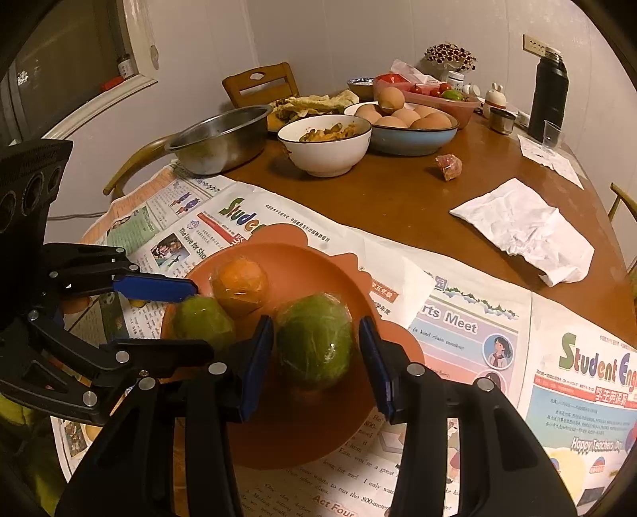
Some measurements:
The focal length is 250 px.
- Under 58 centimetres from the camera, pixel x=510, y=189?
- yes
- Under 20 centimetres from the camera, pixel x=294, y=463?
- yes
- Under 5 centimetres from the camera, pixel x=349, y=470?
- no
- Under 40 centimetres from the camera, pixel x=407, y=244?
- yes
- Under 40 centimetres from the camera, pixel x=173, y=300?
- yes
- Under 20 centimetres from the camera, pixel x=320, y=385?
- yes
